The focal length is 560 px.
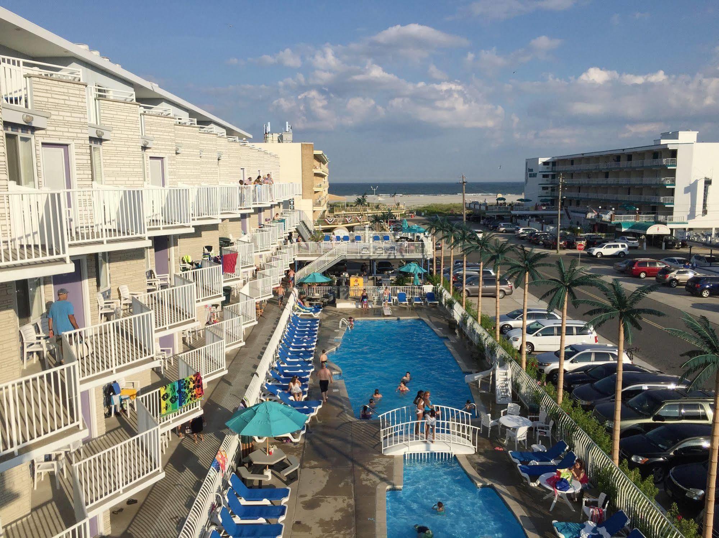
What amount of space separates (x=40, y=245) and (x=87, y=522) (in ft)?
13.4

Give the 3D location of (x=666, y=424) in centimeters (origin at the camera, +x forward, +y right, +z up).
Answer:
(1543, 845, -428)

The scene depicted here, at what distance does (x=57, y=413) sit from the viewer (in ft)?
26.7

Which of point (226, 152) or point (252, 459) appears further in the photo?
point (226, 152)

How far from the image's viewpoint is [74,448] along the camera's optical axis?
9.79 meters

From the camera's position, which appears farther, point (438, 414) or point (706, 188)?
point (706, 188)

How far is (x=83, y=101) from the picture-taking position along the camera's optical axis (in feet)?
34.9

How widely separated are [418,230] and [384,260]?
5.76 m

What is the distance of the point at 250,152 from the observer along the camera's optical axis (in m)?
30.8

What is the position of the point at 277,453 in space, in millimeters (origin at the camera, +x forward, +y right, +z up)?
(14469, -2107, -4758)

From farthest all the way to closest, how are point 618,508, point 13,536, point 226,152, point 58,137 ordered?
1. point 226,152
2. point 618,508
3. point 58,137
4. point 13,536

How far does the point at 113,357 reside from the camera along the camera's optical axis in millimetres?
9602

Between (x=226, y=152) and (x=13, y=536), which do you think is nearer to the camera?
(x=13, y=536)

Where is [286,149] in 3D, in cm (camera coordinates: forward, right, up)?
(5638, -731, 1203)

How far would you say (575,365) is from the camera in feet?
71.3

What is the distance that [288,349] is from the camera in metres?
23.7

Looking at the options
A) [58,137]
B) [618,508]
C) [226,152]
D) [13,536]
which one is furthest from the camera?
[226,152]

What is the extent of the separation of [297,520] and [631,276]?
124ft

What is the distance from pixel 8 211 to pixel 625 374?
18.4m

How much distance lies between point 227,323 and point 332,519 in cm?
683

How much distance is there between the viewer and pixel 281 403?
579 inches

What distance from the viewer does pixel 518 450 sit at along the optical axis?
1596 centimetres

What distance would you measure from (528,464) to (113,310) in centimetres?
1068
